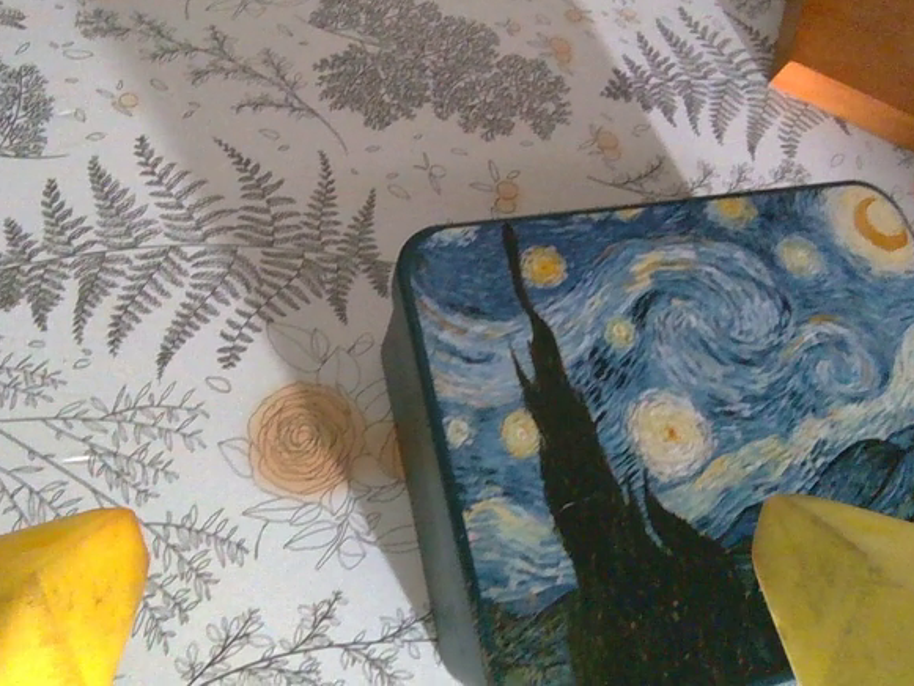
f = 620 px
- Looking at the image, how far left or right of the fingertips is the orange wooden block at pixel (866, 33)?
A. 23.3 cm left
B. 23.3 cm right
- B
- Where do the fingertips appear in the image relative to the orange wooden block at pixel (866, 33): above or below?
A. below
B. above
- A
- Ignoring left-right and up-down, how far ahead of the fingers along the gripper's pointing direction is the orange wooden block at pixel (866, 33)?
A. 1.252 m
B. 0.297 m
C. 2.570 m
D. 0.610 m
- B
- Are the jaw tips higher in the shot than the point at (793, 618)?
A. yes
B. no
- A
